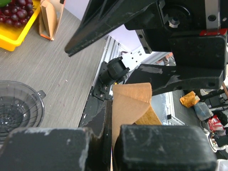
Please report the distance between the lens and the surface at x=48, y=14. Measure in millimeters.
451 mm or so.
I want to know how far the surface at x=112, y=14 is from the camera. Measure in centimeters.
The surface at x=112, y=14 sits about 10.5 cm away.
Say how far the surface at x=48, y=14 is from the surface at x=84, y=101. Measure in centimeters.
It's about 31.4 cm.
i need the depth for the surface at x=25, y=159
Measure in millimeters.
Around 30 mm.
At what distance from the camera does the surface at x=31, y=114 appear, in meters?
0.256 m, roughly.
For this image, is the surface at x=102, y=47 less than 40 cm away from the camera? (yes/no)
No.
